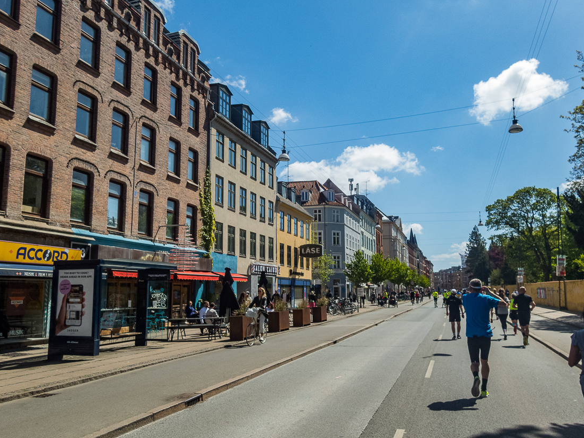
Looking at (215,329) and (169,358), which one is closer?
(169,358)

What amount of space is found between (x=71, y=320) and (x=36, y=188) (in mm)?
6988

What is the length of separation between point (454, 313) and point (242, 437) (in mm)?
12682

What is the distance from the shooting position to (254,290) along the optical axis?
3612 cm

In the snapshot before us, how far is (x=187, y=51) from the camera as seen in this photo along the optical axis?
29039 mm

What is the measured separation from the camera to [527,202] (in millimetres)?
61986

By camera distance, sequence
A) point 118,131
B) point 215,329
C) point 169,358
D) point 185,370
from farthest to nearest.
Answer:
point 118,131 → point 215,329 → point 169,358 → point 185,370

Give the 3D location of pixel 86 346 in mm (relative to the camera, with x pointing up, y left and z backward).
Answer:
(-3135, 5063, -12378)

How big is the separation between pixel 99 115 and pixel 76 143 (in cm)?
202

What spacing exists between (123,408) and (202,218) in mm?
21897

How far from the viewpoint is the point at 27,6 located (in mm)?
17505

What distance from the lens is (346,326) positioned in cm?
2420

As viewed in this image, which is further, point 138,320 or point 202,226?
point 202,226

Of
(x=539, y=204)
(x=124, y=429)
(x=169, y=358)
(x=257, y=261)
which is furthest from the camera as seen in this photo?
(x=539, y=204)

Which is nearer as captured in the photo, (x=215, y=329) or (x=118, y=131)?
(x=215, y=329)

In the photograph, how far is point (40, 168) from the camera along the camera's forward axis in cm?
1787

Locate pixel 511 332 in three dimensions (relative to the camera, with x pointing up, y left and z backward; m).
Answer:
(-4.65, -9.02, -20.27)

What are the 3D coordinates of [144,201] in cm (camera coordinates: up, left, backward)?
(83, 706, -2397)

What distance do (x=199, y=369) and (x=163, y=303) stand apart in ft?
41.4

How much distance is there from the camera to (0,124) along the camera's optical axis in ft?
52.8

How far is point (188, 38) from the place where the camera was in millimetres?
29043

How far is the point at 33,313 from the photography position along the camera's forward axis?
16.7 m

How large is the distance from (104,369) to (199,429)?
5.95 meters
